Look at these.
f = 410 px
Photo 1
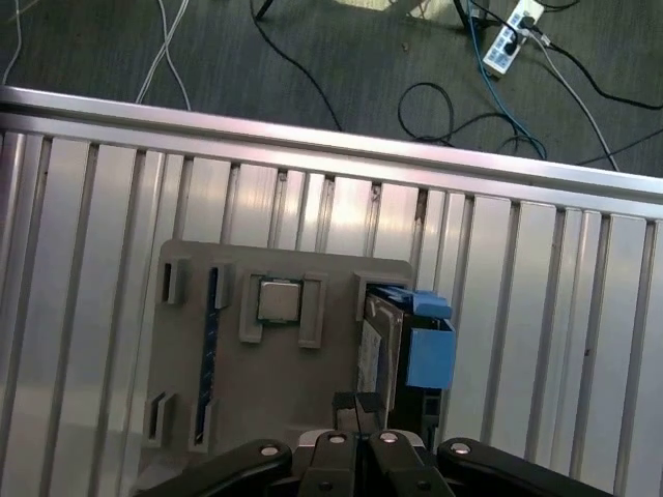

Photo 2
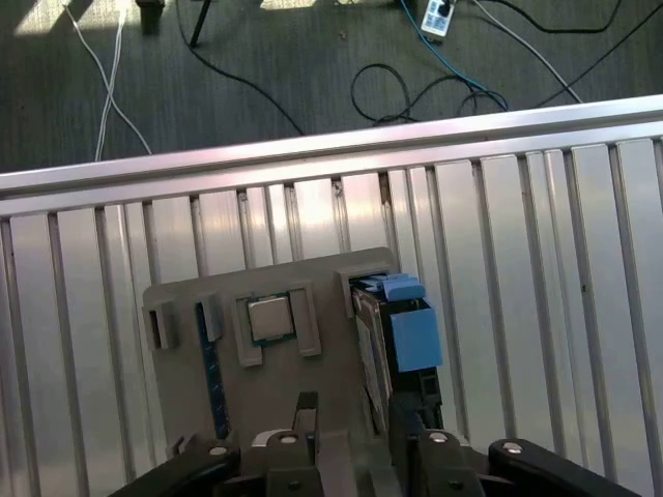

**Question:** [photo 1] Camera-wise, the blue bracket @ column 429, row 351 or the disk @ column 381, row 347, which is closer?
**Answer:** blue bracket

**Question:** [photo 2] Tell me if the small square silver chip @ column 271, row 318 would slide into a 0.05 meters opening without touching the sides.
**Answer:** Yes

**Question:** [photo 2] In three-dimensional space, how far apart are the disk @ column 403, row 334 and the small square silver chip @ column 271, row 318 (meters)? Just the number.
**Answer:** 0.162

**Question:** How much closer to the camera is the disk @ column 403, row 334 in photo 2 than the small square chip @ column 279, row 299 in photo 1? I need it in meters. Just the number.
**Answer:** 0.142

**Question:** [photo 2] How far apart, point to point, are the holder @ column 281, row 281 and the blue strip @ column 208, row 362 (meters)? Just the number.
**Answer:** 0.084

